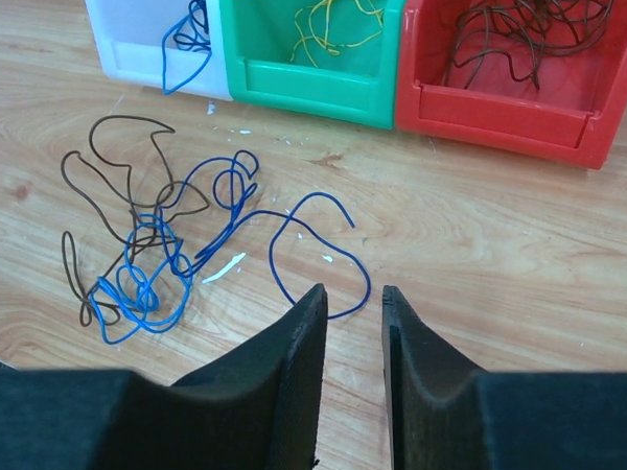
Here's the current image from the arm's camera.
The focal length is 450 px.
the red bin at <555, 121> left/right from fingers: 101 mm right
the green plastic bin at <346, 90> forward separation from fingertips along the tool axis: 166 mm
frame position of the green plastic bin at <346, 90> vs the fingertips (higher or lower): higher
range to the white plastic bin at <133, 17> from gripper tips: 332 mm
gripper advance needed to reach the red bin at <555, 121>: 120 mm
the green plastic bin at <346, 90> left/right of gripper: left
